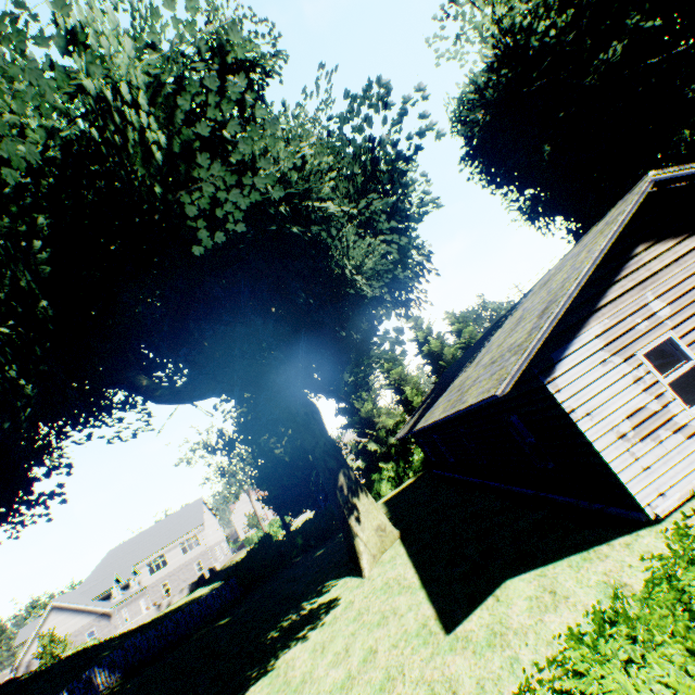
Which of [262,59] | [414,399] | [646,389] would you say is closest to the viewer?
[646,389]

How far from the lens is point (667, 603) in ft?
9.29

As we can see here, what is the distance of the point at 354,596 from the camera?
12.3m

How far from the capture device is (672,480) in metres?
6.82

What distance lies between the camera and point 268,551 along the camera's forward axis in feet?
88.3

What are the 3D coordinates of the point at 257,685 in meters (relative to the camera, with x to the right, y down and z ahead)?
(-2.63, 9.94, 10.21)

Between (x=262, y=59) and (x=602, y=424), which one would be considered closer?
(x=602, y=424)

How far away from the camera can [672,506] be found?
21.6ft

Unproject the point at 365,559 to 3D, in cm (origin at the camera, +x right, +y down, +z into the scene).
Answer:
(72, 853, 1397)

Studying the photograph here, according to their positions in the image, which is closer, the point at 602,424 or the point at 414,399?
the point at 602,424

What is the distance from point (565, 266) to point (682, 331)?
3178 millimetres

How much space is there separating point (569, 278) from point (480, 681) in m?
7.97

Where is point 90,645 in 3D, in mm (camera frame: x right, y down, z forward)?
(-21929, 25453, 29672)

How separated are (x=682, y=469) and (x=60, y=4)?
13227 millimetres

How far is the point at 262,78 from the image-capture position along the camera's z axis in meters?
9.86

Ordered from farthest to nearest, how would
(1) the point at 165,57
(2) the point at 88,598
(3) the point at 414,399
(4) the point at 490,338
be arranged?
1. (2) the point at 88,598
2. (3) the point at 414,399
3. (4) the point at 490,338
4. (1) the point at 165,57

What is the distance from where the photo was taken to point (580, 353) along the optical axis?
7.63 metres

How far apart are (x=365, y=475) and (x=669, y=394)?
28.3m

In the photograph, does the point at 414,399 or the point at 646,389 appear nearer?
the point at 646,389

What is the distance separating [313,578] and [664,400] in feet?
57.4

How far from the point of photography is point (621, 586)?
5.69 m

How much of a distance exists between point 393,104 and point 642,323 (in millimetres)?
12332

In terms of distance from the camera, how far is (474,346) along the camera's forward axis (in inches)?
755
